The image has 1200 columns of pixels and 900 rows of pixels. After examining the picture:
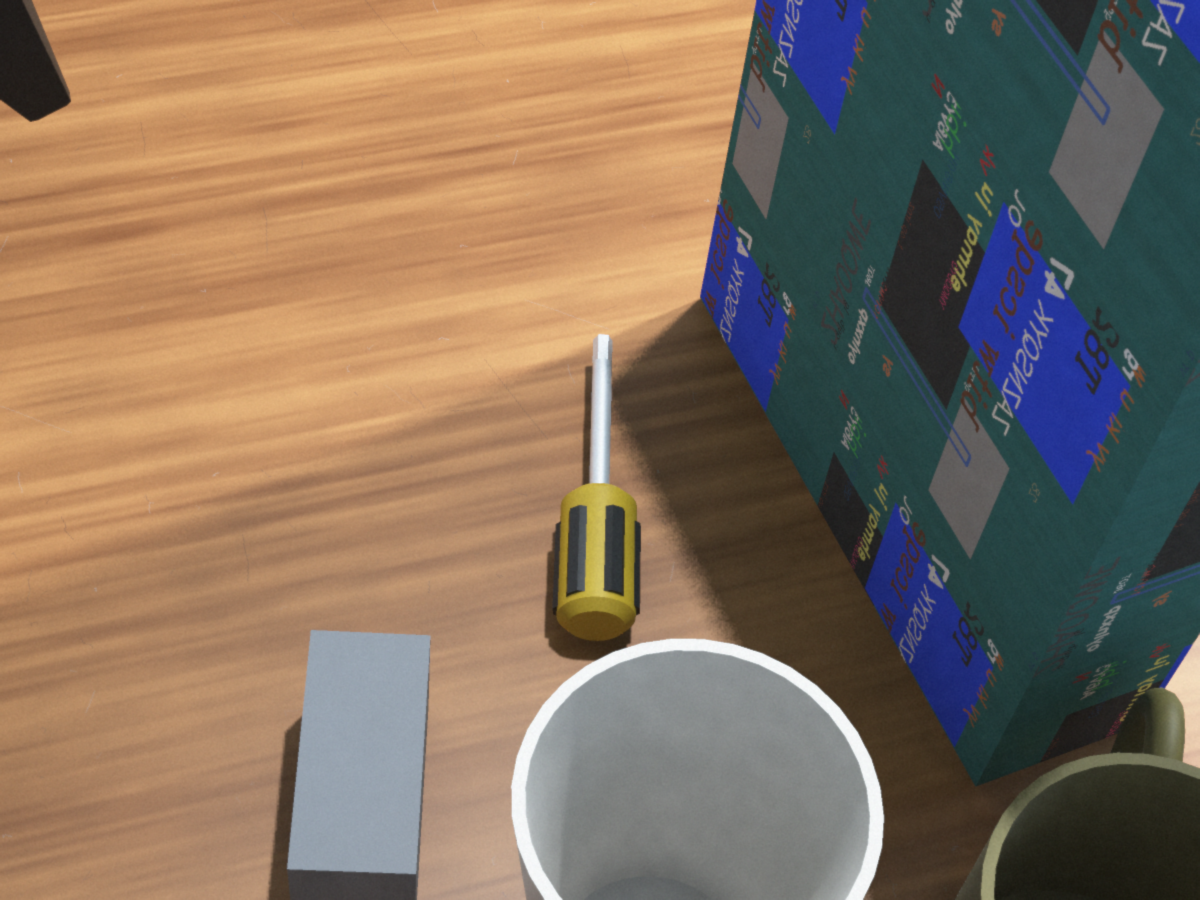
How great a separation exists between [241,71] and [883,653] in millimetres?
307

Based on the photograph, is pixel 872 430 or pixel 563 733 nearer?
pixel 563 733

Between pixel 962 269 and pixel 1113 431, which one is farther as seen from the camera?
pixel 962 269

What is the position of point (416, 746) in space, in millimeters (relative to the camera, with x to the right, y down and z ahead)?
(-47, 77, 532)

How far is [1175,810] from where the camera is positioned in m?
0.514

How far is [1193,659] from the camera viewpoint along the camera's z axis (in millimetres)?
615

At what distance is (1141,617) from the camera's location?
528 millimetres

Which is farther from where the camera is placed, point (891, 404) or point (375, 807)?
point (891, 404)

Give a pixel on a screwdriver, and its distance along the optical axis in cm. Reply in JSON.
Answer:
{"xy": [598, 533], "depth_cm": 59.5}

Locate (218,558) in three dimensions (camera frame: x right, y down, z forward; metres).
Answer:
(-0.113, 0.032, 0.607)

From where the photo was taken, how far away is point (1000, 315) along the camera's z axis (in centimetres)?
49.3

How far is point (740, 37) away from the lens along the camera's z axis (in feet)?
2.467

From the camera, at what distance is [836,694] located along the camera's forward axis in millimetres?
598

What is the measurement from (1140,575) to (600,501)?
0.165 metres

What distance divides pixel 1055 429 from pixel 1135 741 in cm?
11.2

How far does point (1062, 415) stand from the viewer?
0.479m

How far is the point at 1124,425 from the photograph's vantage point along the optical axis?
455mm

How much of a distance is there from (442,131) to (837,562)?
21.2cm
